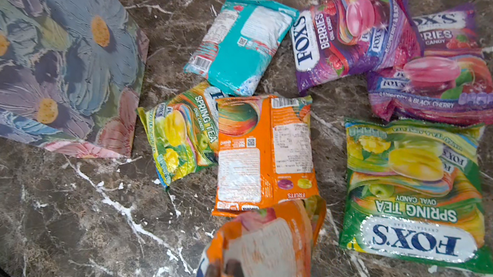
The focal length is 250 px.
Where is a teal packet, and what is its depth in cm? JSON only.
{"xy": [233, 54], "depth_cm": 36.8}
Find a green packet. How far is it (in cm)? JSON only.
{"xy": [415, 208], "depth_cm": 25.9}
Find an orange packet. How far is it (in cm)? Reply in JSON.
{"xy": [265, 169], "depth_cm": 30.6}
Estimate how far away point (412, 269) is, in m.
0.271
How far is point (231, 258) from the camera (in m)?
0.085
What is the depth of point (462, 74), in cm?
27.5
